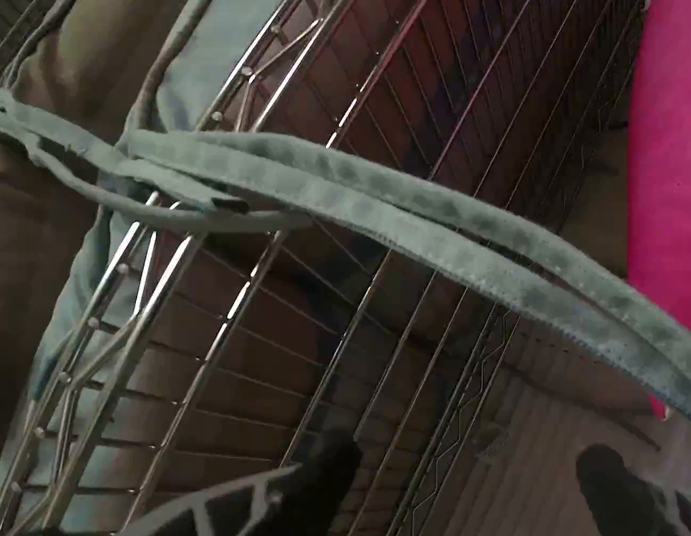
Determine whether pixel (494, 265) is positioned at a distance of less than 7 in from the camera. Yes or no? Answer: Yes
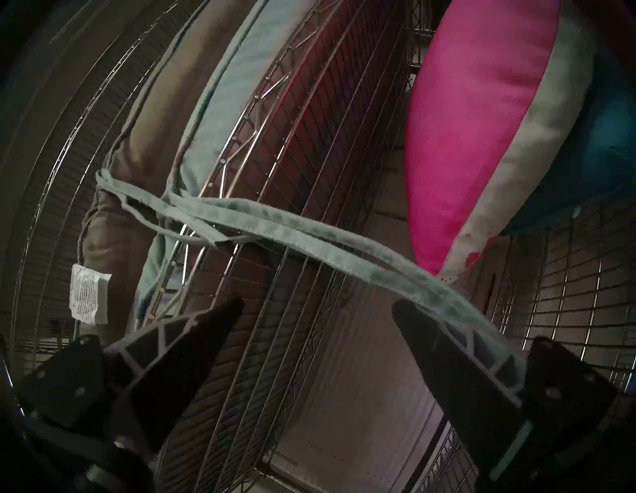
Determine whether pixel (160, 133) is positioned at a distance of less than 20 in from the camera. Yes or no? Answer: Yes
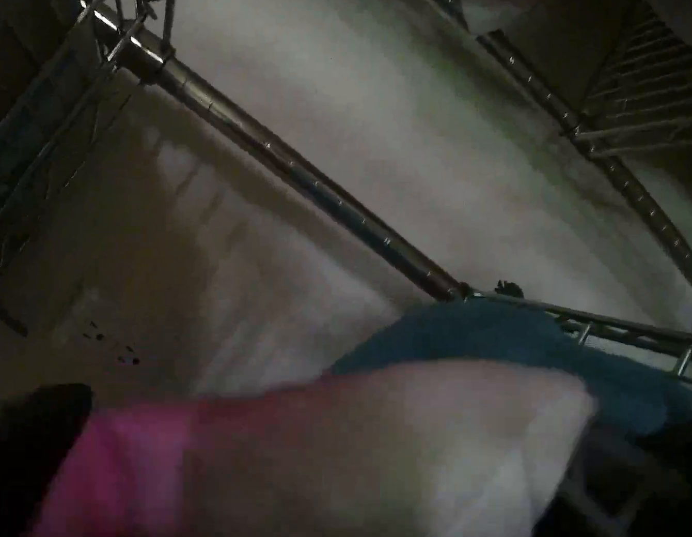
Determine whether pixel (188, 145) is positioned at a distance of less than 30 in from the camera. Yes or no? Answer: Yes
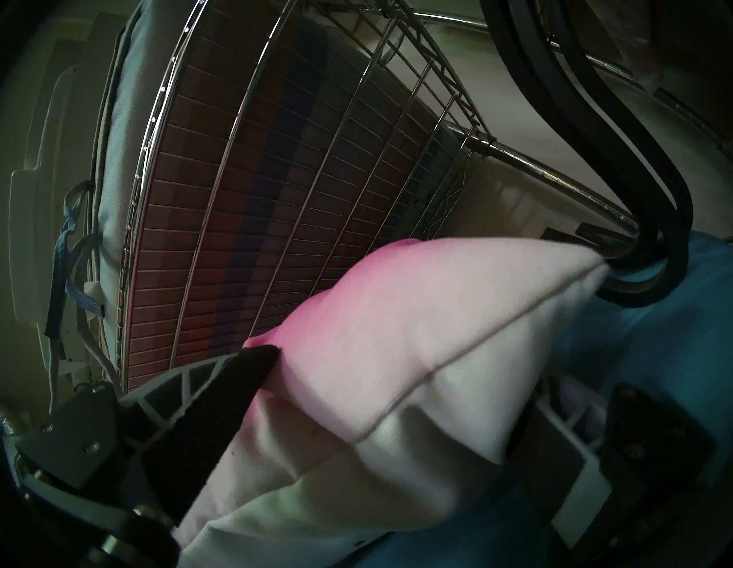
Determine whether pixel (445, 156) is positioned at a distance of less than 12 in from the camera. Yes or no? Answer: No
